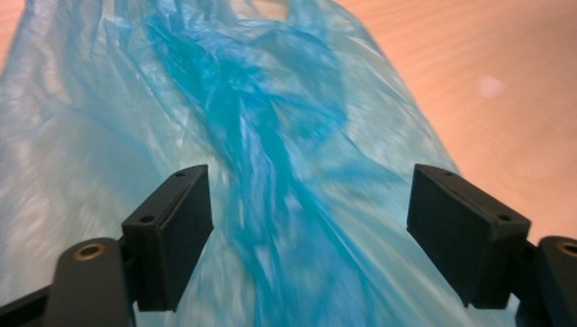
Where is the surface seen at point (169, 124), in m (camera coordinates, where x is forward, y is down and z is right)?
(0.184, -0.024, -0.074)

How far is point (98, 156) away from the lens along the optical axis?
0.167 m

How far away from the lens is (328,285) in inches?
5.92

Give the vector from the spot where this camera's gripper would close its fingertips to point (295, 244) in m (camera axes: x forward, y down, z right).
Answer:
(0.045, 0.036, -0.006)

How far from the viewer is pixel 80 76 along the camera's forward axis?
0.196 metres

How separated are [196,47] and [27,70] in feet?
0.363

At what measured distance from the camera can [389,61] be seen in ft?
0.781

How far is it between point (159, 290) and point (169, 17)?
23.2 centimetres

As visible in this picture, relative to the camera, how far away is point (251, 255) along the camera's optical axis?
15.3cm

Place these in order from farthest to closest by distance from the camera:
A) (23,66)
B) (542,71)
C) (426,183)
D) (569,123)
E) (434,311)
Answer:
(542,71)
(569,123)
(23,66)
(434,311)
(426,183)

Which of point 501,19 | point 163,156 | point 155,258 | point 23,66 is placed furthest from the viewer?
point 501,19

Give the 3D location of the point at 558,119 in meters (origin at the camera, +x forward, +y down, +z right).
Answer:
(0.227, -0.035, 0.210)

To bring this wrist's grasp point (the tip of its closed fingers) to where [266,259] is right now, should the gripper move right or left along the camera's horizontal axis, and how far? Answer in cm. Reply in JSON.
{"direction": "left", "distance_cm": 2.1}

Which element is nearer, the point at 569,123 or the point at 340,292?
the point at 340,292

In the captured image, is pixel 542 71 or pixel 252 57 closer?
pixel 252 57

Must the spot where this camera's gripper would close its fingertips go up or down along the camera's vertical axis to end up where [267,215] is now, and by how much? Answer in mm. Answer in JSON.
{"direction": "down", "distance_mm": 21}

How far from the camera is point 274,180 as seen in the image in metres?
0.175

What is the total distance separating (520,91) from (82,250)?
30.2 cm

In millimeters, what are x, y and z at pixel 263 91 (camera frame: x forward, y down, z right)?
(206, -50, -18)

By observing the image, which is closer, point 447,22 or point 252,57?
point 252,57

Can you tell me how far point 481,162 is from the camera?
19.7cm

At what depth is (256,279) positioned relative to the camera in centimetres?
14.7

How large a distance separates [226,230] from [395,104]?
0.486 ft

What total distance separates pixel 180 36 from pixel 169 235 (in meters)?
0.202

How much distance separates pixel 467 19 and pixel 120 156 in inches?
12.66

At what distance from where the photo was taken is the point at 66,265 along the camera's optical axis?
5.9 centimetres

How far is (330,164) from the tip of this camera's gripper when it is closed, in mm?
73
